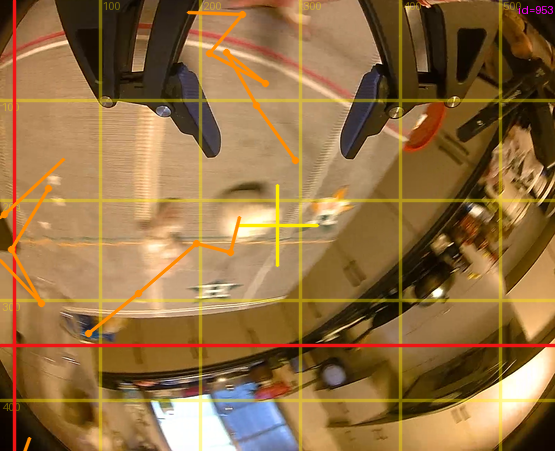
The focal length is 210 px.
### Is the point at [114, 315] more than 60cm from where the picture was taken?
no

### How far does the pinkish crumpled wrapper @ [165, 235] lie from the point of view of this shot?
21.3cm

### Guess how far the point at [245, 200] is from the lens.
23.2cm

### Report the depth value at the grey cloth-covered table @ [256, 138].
21.0cm

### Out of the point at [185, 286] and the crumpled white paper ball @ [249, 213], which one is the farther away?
the point at [185, 286]

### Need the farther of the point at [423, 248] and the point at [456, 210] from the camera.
the point at [423, 248]

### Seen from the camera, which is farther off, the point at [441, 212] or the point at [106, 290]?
the point at [441, 212]

